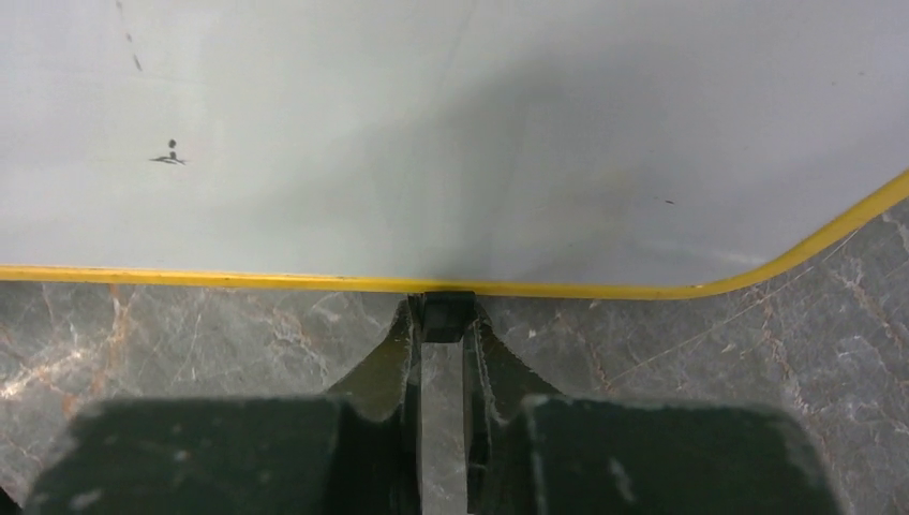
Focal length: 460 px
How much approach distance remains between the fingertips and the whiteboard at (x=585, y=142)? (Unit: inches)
1.3 in.
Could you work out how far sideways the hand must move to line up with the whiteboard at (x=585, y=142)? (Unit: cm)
4.1 cm to the right.
